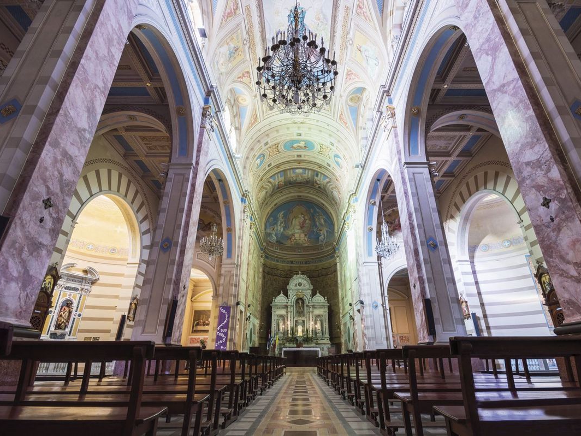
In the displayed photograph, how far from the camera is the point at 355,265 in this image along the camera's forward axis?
1378 cm

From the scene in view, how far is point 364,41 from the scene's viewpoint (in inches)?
382

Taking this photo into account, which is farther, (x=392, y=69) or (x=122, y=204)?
(x=122, y=204)

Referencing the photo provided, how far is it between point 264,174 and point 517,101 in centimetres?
1480

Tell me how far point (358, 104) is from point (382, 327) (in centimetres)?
886

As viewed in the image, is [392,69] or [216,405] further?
[392,69]

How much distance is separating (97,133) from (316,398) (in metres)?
8.97

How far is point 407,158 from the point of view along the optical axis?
24.0 ft

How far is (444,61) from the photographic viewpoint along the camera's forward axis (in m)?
7.08

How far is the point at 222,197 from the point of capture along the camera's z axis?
38.9 ft

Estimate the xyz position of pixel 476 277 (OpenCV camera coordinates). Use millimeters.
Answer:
(7232, 2317, 11418)

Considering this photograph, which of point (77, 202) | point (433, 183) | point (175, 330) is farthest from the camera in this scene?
point (77, 202)

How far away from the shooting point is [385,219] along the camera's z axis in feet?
48.2

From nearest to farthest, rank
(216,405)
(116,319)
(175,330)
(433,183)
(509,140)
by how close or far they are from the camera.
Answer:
(216,405) → (509,140) → (175,330) → (433,183) → (116,319)

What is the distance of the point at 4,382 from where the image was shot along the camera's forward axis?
3824 mm

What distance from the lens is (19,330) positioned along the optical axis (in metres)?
2.63

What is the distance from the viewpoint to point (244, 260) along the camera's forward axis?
45.8ft

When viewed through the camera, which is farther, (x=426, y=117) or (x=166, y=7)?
(x=426, y=117)

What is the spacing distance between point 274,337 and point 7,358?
18.9m

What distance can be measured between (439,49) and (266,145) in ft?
33.3

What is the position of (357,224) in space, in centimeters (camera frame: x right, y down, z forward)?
(301, 28, 1327)

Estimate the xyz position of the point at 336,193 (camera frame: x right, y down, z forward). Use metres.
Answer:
(2.87, -1.55, 18.73)

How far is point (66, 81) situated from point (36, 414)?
3172 mm
